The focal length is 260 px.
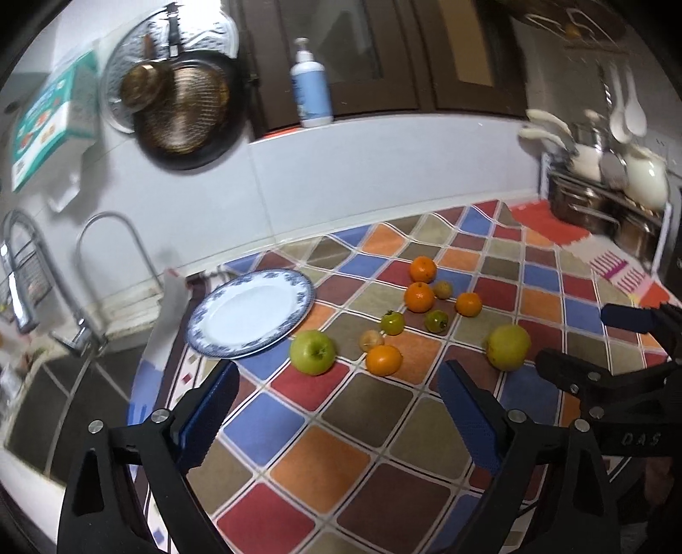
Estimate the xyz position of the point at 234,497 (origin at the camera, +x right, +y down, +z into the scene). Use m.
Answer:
(-0.094, 0.190, 0.169)

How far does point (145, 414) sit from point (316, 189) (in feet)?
1.58

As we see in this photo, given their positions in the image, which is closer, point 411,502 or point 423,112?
point 411,502

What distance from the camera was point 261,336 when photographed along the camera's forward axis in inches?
13.61

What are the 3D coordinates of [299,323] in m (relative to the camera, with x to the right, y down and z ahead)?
(-0.053, 0.047, 0.362)

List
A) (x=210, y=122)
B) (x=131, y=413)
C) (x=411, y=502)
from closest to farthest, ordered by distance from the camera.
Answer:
(x=411, y=502) < (x=131, y=413) < (x=210, y=122)

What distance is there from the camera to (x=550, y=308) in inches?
11.10

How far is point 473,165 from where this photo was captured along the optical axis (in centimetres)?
49.5

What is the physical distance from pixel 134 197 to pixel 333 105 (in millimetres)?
444

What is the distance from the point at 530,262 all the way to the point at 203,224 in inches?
24.24

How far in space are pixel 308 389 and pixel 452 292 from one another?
9.02 inches

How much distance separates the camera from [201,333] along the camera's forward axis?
365 millimetres

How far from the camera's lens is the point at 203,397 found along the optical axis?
77 mm

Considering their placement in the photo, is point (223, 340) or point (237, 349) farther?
point (223, 340)

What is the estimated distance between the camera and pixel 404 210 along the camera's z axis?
0.52 metres

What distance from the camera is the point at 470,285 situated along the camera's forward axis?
0.36 meters

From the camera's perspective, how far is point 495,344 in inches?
8.82

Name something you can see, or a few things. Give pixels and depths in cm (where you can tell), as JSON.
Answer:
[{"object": "steel sink", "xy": [51, 409]}, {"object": "chequered cloth", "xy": [333, 460], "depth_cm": 19.6}, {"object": "yellow-green apple", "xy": [508, 346], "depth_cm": 21.3}, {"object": "green apple", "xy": [312, 352], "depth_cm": 26.3}]
